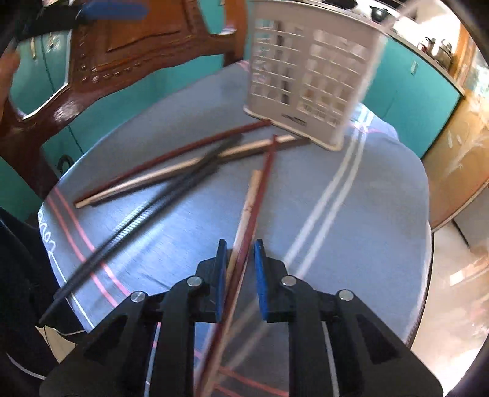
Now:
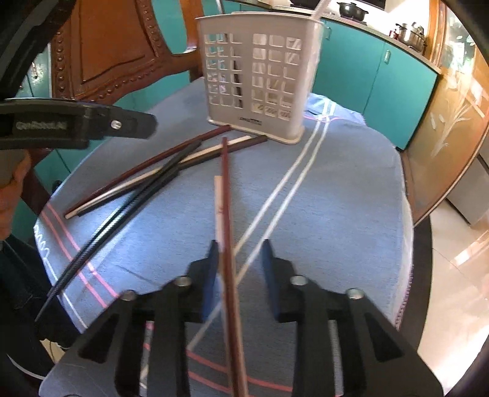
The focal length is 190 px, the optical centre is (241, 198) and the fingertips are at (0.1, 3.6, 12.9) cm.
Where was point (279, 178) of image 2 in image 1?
[321, 187]
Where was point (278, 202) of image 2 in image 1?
[322, 214]
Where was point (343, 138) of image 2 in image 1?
[382, 153]
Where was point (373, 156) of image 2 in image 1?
[407, 176]
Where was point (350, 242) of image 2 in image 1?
[382, 262]
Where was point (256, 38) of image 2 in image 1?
[318, 35]
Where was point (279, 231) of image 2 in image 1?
[322, 246]
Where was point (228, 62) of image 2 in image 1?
[280, 53]
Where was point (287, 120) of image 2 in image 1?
[334, 126]
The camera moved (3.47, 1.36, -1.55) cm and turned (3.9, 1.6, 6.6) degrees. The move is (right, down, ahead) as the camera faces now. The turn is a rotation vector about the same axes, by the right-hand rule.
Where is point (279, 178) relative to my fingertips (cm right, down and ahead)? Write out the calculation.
In image 1: (321, 187)
Lens distortion: too large to triangulate
Depth ≈ 18.5 cm
Right of the camera = (x - centre x) × depth / focal length = (279 - 241) × 18.5 / 190 = 3.7 cm
Down from the camera = (y - centre y) × depth / focal length = (178 - 198) × 18.5 / 190 = -1.9 cm
Offset = (right, down, depth) - fingertips = (3.7, -1.9, 18.5) - (0.1, 3.6, 12.9) = (3.6, -5.5, 5.6) cm
Between the fingers? no
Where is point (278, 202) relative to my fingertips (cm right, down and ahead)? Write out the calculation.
In image 1: (322, 214)
Lens distortion: too large to triangulate
Depth ≈ 16.6 cm
Right of the camera = (x - centre x) × depth / focal length = (278 - 241) × 16.6 / 190 = 3.2 cm
Down from the camera = (y - centre y) × depth / focal length = (202 - 198) × 16.6 / 190 = 0.3 cm
Offset = (right, down, depth) - fingertips = (3.2, 0.3, 16.6) - (0.1, 3.6, 12.9) = (3.1, -3.3, 3.7) cm
Between the fingers? no
